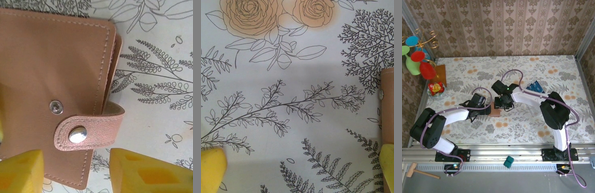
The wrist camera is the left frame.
The vertical component of the card holder at <50, 77>'s offset from the gripper axis, in the wrist image, is 0.9 inches up.
In the pointing direction, the distance still to close between the jaws and the card holder at <50, 77> is 1.6 inches.
The left-right offset of the small stud at <56, 107> with respect to the end effector is 0.5 inches to the left.
